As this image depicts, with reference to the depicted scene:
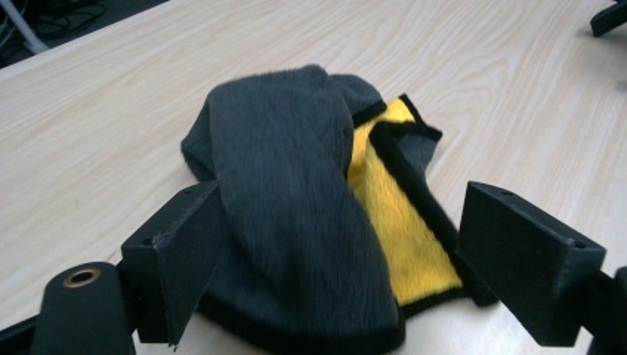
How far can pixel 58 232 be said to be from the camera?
19.9cm

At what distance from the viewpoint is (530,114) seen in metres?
0.268

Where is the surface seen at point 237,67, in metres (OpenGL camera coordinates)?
(-0.072, 0.106, -0.308)

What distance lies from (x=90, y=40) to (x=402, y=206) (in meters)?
0.365

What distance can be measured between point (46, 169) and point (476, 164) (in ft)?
1.028

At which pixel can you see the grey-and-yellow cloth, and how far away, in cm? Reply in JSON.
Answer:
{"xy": [311, 222], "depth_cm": 13.5}

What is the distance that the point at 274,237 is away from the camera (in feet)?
0.447

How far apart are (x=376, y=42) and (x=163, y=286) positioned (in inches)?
13.09

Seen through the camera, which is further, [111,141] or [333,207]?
[111,141]

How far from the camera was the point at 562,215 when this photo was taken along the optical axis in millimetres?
208

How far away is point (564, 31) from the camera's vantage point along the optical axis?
352 millimetres

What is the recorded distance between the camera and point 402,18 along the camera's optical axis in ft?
1.214

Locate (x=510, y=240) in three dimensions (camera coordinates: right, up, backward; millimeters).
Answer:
(48, -15, -77)

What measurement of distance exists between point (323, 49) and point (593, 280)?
1.007 feet

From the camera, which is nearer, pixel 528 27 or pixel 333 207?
pixel 333 207

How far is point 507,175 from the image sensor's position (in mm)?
228

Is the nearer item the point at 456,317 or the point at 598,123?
the point at 456,317

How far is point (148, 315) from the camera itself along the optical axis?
66mm
